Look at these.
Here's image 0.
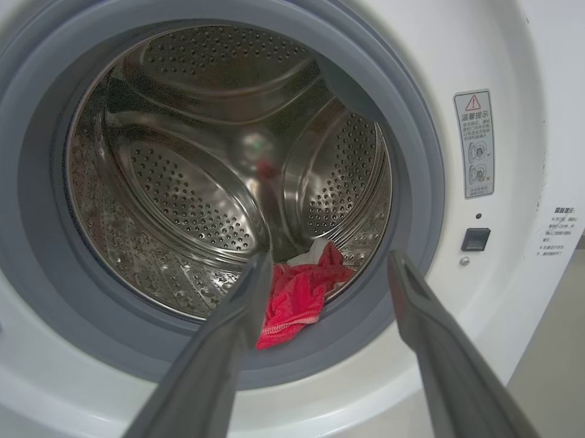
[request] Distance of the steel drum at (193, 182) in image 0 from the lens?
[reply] 549 millimetres
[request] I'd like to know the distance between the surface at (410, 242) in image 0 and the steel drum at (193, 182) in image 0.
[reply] 421 millimetres
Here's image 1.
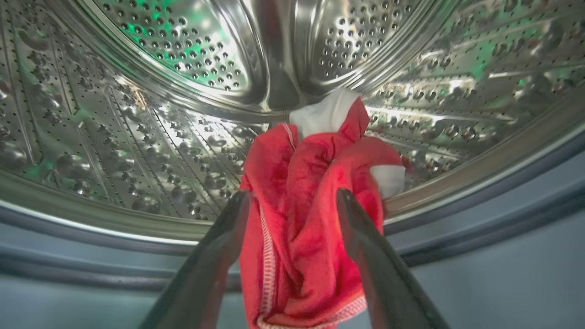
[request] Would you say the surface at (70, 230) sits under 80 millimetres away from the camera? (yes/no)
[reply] no
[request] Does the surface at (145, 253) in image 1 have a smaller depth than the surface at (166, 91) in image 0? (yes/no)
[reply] yes
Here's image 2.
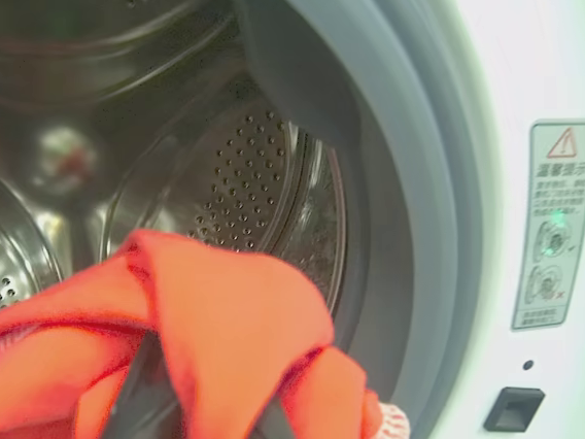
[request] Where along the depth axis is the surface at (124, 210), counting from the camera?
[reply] 469 millimetres
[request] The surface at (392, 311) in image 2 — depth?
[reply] 203 millimetres
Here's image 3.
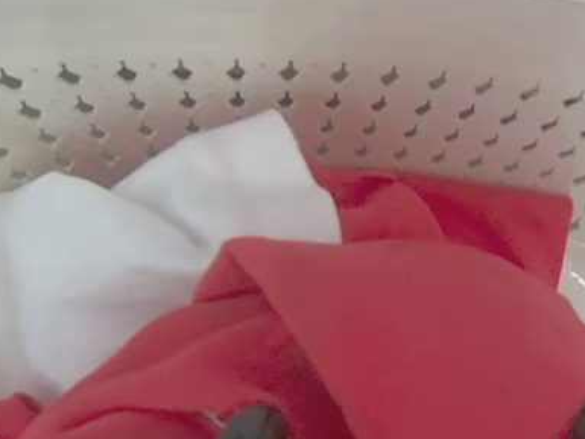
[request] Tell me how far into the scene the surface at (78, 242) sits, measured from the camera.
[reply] 178 millimetres
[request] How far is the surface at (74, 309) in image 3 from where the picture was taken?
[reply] 177 millimetres
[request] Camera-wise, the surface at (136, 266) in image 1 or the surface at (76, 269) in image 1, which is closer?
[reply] the surface at (76, 269) in image 1
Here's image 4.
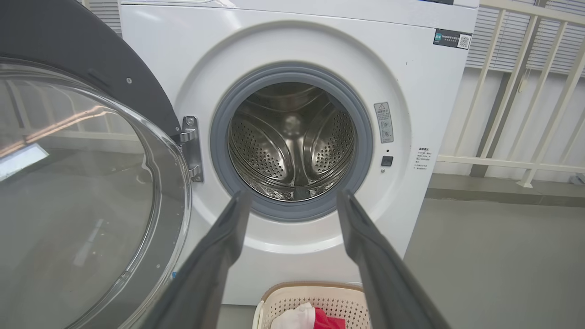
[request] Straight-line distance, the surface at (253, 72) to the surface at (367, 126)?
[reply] 239 millimetres
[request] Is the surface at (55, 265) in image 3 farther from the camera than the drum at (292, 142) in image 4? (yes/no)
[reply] no
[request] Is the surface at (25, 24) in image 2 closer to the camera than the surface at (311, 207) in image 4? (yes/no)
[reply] yes
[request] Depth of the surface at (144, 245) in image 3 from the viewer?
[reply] 176 millimetres
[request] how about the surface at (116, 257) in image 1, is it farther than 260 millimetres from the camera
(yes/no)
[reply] no
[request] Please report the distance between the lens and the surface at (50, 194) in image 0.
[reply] 236 millimetres
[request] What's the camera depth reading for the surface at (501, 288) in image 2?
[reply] 202 millimetres
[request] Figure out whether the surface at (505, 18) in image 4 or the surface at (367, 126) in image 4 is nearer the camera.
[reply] the surface at (367, 126) in image 4
